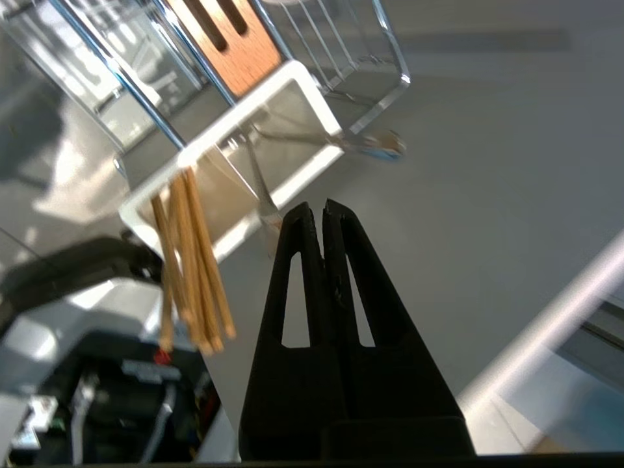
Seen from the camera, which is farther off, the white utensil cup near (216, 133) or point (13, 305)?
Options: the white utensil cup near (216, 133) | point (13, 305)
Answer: point (13, 305)
